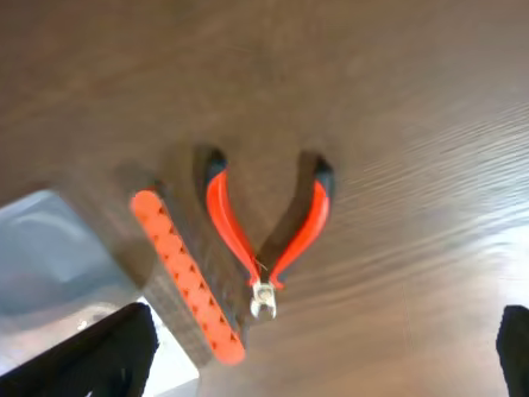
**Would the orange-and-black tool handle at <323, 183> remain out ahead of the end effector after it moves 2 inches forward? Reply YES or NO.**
YES

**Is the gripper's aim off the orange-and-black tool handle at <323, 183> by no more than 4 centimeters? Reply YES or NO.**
YES

